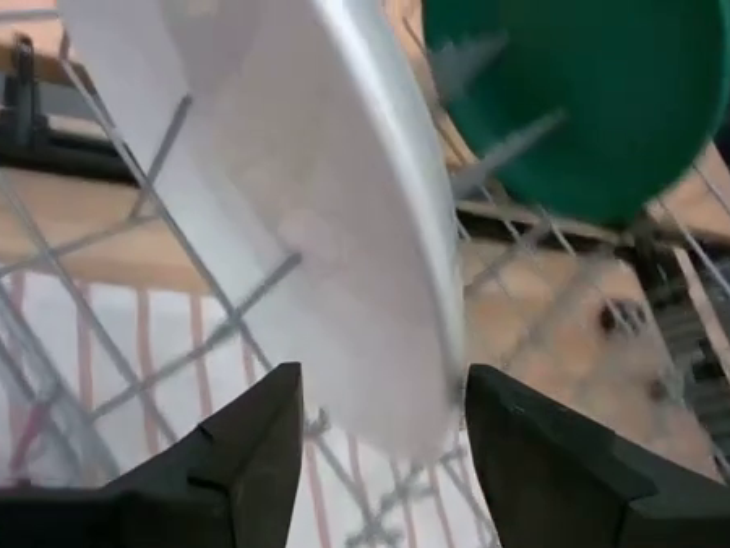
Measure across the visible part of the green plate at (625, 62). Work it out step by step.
Actual size ≈ 20.0 cm
Edge pixels: (450, 113), (722, 113)
Size in pixels = 722 − 450 = 272 px
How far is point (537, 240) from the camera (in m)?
0.567
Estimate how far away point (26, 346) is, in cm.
26.3
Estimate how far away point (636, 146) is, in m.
0.350
